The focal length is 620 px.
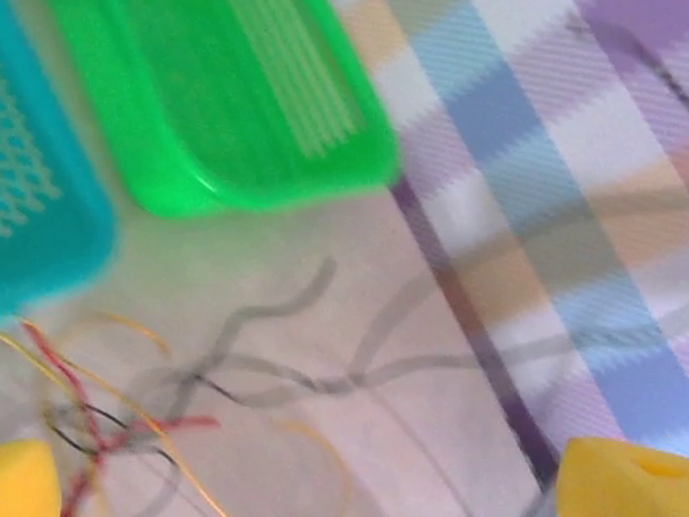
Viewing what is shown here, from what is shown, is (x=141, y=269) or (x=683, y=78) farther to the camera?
(x=683, y=78)

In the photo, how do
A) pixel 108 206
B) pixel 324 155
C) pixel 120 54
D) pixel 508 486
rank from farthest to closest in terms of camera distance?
pixel 508 486
pixel 324 155
pixel 120 54
pixel 108 206

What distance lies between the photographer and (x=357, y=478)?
19.20 inches

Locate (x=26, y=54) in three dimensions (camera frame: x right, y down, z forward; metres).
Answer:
(-0.156, -0.100, 0.290)

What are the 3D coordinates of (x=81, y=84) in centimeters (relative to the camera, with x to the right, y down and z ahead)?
(-19.6, -12.9, 44.4)

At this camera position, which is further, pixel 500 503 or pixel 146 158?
pixel 500 503

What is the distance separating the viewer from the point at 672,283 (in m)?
0.652

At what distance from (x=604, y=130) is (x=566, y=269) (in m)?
0.155

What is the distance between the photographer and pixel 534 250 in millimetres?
720

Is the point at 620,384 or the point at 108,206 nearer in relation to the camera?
the point at 108,206

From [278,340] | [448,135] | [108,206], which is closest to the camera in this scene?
[108,206]

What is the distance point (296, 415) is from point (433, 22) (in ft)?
1.628

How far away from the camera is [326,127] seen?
577 mm

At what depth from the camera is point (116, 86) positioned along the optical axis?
1.277 feet

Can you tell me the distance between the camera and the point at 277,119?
591mm

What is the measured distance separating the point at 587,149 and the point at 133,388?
1.714ft

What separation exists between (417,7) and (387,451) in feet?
1.676

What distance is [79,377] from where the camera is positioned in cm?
35.4

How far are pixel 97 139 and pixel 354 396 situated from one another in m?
0.288

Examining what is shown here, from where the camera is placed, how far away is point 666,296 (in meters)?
0.657

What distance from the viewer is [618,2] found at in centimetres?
62.7

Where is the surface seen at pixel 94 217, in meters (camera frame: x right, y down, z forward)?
(-0.117, -0.019, 0.281)

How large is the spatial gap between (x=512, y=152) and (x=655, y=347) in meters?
0.255
